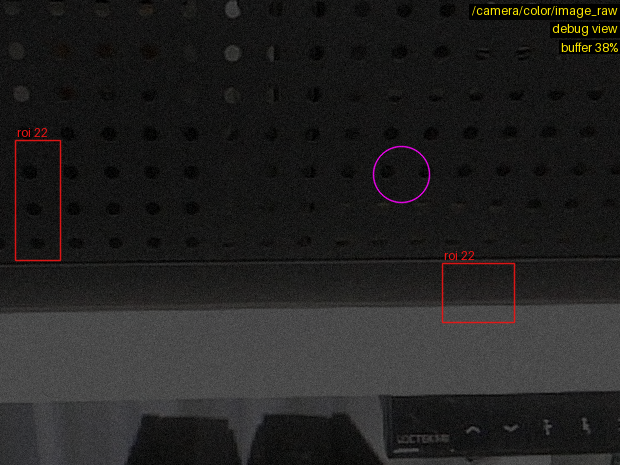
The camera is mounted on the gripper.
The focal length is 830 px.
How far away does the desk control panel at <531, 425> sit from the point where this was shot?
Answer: 37.0 centimeters
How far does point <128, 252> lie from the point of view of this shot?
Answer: 35.0 centimeters
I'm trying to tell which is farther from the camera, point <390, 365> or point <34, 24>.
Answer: Point <390, 365>
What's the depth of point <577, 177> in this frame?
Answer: 36.0 centimeters
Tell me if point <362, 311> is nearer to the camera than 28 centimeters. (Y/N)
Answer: N
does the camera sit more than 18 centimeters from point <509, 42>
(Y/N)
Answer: Y
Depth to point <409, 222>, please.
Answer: 36.1 centimeters
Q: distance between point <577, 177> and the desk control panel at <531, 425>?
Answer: 10.9 centimeters
